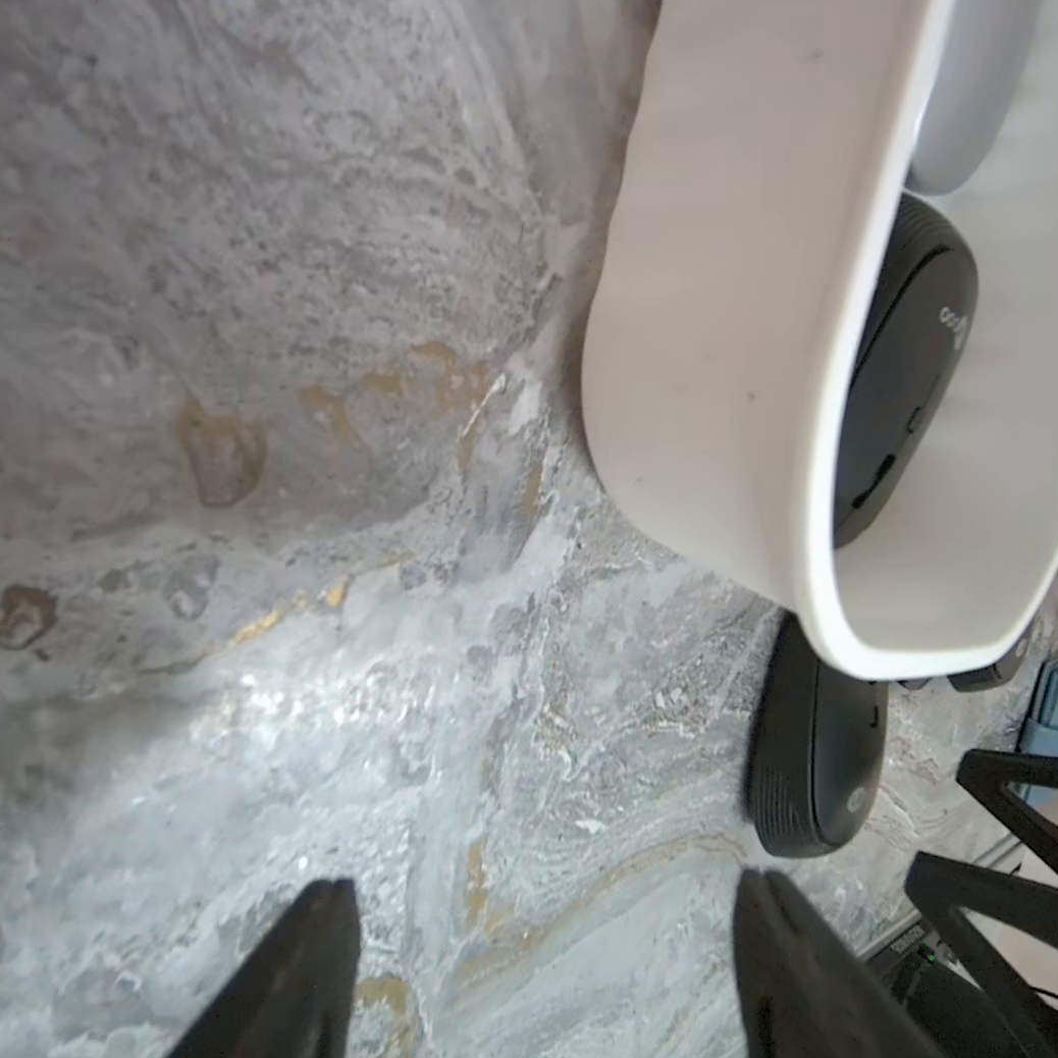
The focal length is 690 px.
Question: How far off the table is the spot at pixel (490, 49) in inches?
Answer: ~0.0 inches

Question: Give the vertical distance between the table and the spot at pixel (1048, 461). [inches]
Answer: ~2.2 inches

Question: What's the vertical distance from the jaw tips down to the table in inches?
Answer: ~2.1 inches

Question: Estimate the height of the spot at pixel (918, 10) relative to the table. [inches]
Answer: ~2.5 inches

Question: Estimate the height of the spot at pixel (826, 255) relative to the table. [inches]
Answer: ~2.4 inches

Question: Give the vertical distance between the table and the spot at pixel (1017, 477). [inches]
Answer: ~2.0 inches

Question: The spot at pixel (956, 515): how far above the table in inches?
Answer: ~1.5 inches

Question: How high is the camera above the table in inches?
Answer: ~4.4 inches

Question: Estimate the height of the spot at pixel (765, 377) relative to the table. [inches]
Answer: ~2.1 inches

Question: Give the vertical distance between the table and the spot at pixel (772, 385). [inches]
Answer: ~2.2 inches

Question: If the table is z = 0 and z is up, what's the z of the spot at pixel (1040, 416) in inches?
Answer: ~2.0 inches

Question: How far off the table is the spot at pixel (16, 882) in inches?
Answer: ~0.0 inches

